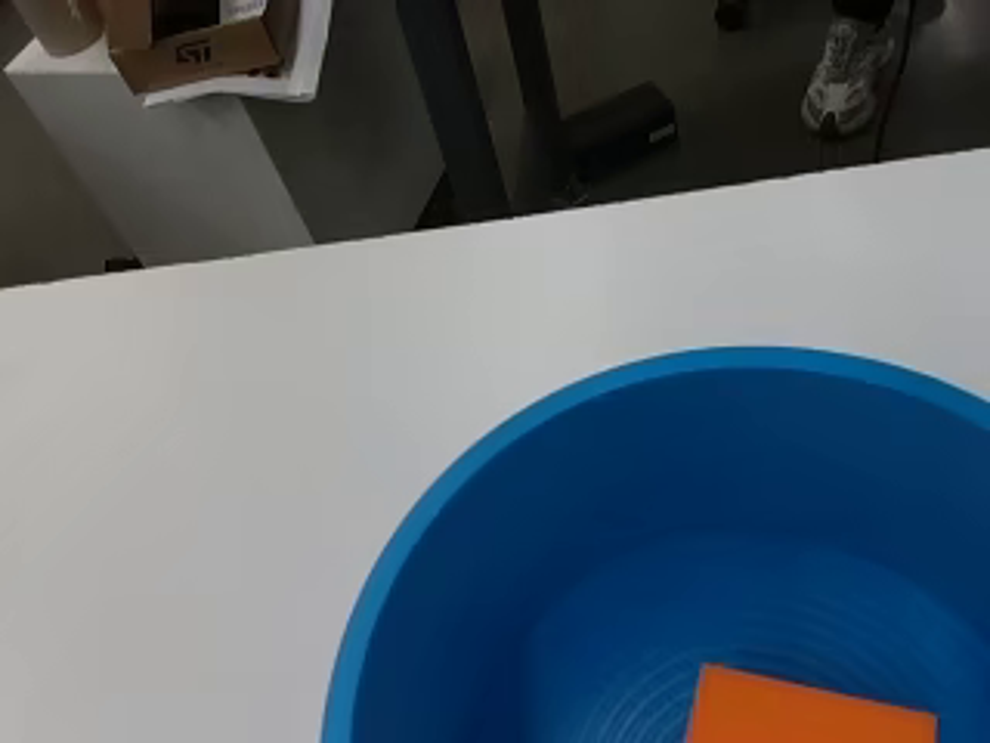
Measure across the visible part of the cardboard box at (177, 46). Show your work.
Real span ~ 20.7 cm
Endpoints: (109, 46), (289, 46)
Span in the image = 289 - 109 = 180 px
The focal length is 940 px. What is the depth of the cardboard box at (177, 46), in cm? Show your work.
Distance from the camera = focal length * real span / span in the image = 940 * 20.7 / 180 = 108.1 cm
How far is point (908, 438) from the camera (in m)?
0.222
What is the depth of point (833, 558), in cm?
28.1
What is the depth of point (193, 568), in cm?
34.4
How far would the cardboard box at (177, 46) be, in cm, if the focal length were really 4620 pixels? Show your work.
Distance from the camera = focal length * real span / span in the image = 4620 * 20.7 / 180 = 531.3 cm
